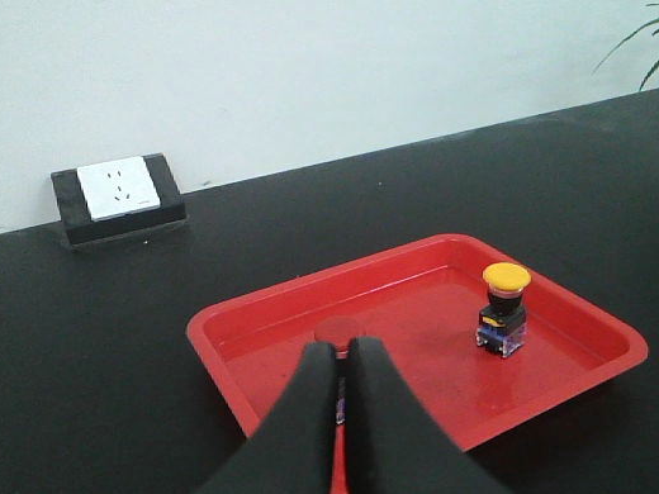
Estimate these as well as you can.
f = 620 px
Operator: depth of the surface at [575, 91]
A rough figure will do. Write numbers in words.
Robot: one hundred twenty-three centimetres
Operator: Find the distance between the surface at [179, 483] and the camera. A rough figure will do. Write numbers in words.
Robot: forty-five centimetres
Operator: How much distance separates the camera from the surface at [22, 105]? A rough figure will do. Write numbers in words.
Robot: seventy-eight centimetres
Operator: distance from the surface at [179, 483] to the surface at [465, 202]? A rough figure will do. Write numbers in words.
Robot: fifty-four centimetres
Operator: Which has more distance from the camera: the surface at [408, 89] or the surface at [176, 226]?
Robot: the surface at [408, 89]
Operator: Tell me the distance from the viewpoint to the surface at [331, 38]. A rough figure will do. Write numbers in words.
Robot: ninety-three centimetres
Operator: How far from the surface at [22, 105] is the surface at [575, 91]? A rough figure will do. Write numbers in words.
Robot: ninety-nine centimetres
